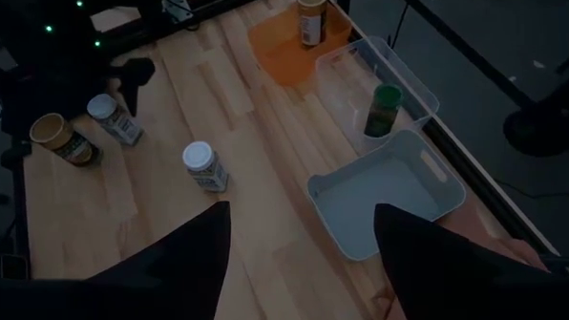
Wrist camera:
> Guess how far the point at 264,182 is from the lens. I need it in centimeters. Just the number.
55.2
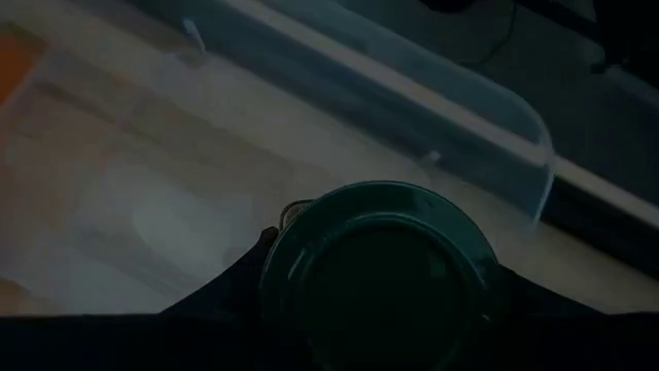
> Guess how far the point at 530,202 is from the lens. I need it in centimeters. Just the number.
18.9
